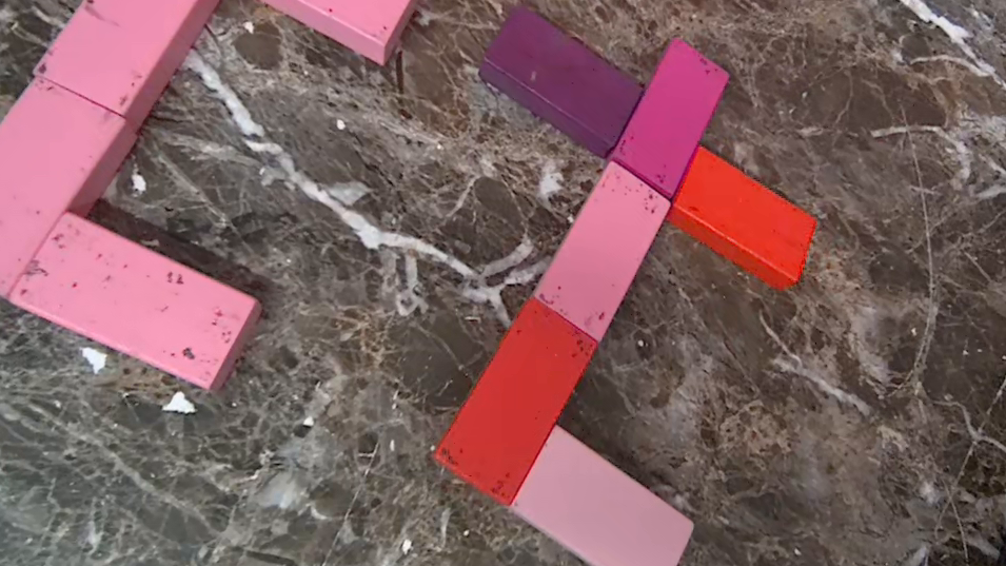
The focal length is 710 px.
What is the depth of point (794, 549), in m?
0.277
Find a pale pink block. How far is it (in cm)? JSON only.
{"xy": [585, 502], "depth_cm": 24.1}
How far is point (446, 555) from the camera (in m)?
0.239
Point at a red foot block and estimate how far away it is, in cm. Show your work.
Location: (493, 440)
Endpoints: (480, 378), (554, 423)
Size in the image = sqrt((554 - 480)^2 + (423 - 378)^2) = 87 px
Physical size: about 2.9 cm
Depth = focal length * physical size / size in the image = 710 * 2.9 / 87 = 23.7 cm
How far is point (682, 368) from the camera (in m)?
0.282
